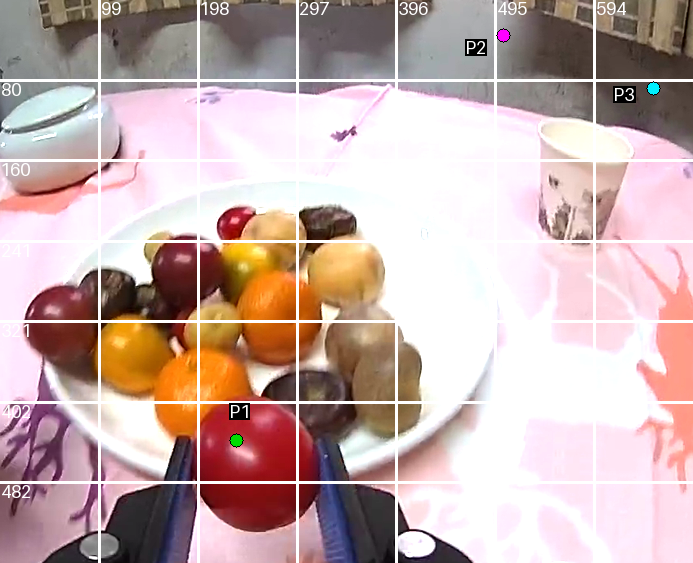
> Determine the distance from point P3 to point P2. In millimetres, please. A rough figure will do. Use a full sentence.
Going straight from point P3 to point P2 covers 324 millimeters.
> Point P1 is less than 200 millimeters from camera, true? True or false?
True.
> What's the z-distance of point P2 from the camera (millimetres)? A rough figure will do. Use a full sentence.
Looking through the camera, point P2 is about 869 millimeters away.
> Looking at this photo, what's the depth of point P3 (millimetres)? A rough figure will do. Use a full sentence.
The camera depth at point P3 is 821 millimeters.
